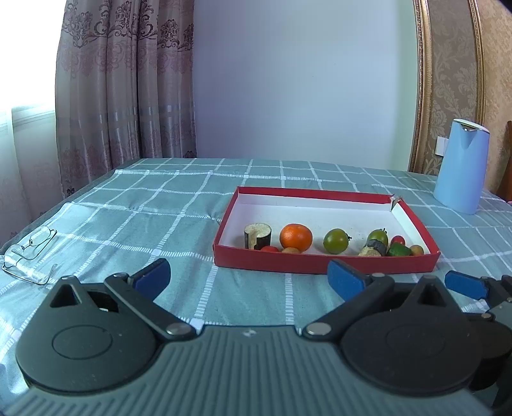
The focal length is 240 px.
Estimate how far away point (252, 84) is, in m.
1.172
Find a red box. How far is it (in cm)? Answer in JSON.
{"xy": [356, 212], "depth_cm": 41.7}
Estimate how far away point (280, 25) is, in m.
0.988
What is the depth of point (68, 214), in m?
0.390
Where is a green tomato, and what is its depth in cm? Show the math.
Pixel: (336, 239)
Edge pixels: (326, 251), (345, 232)
Size in pixels = √((345 − 326)² + (251 − 232)²) = 27 px
True size ≈ 3.6 cm
Distance = focal length × true size / size in pixels = 240 × 3.6 / 27 = 32.0 cm
